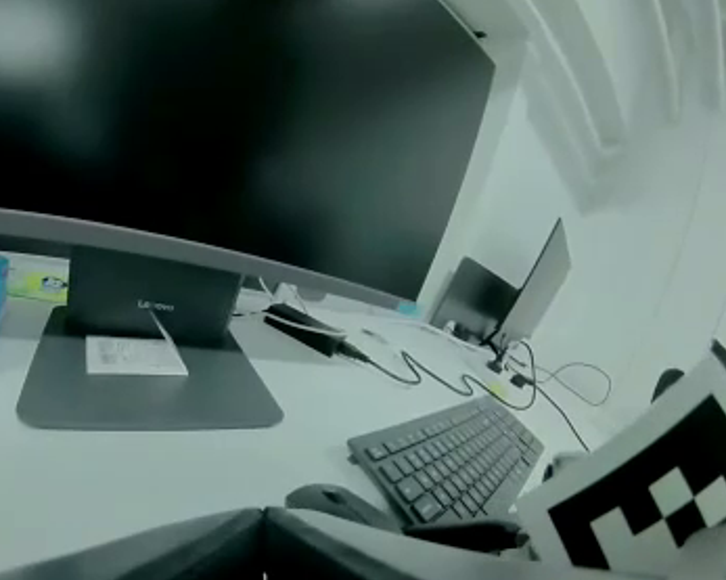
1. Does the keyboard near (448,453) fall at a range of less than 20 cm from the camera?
nope
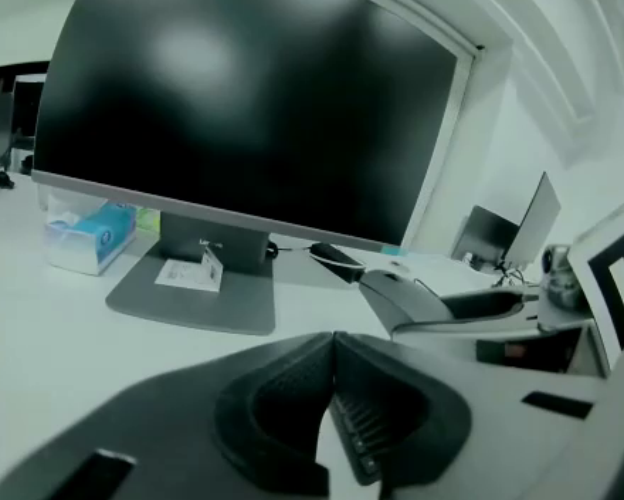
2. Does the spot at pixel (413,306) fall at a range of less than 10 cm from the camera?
nope
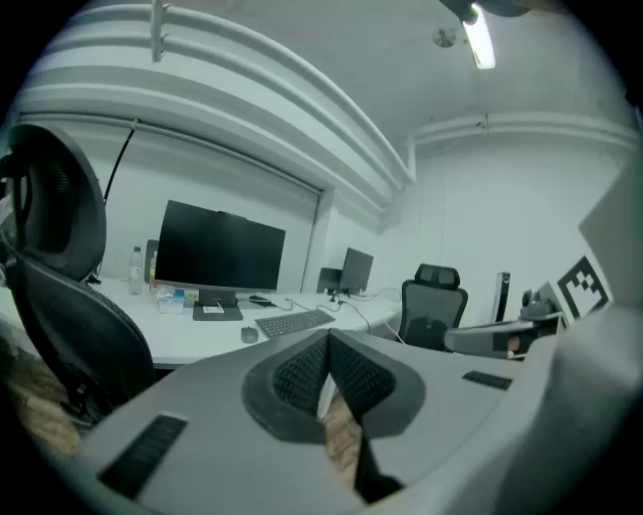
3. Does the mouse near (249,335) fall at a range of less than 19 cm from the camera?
nope
